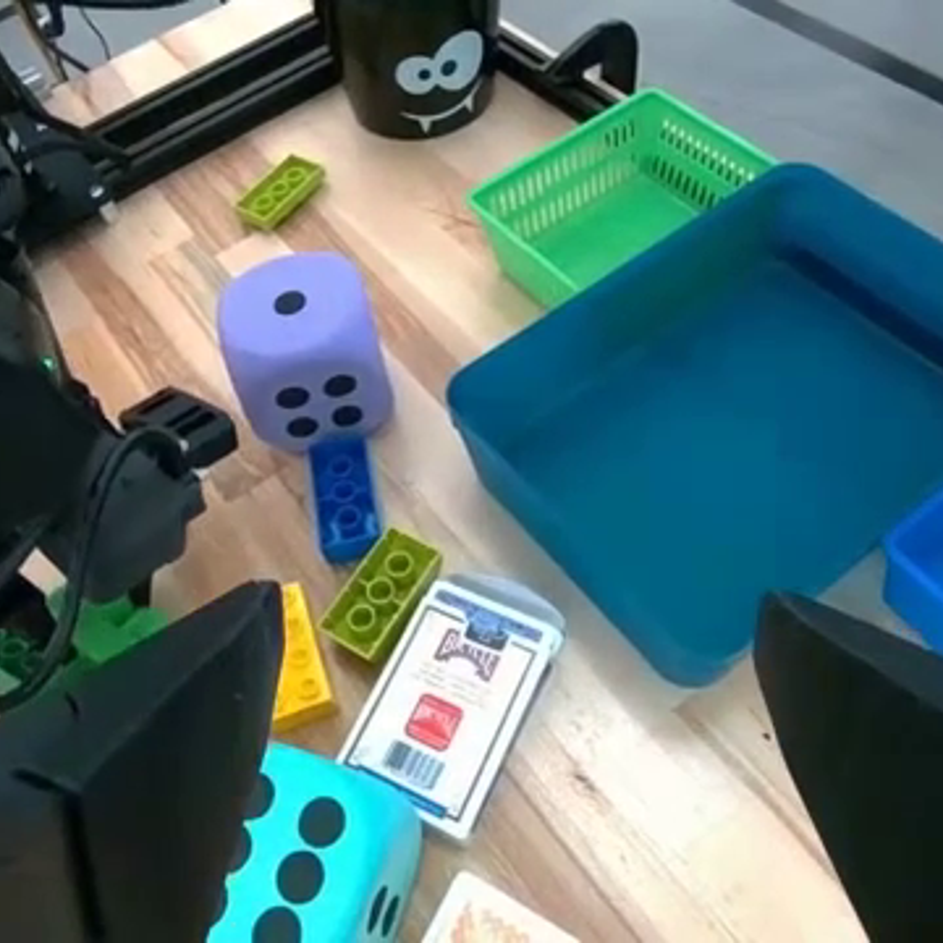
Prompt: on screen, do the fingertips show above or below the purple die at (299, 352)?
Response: below

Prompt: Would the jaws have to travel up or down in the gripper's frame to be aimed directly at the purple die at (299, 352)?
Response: down

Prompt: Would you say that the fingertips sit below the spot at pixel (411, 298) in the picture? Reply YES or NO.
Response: YES

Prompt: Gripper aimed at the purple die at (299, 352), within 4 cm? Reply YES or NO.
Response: NO

